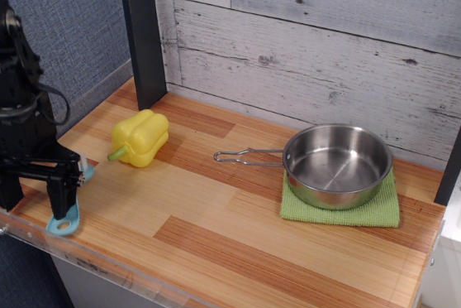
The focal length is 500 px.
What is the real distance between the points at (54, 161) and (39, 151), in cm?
2.1
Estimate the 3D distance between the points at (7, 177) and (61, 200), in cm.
6.7
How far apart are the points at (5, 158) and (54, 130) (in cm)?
5.1
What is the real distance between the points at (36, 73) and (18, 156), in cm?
7.1
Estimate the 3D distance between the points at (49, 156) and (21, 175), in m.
0.042
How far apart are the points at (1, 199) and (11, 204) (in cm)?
1.5
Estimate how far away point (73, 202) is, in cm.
47.5
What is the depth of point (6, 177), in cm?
46.7
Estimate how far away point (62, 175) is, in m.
0.432
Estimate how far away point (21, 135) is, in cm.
41.1
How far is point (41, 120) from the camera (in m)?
0.432
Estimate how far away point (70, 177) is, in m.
0.437
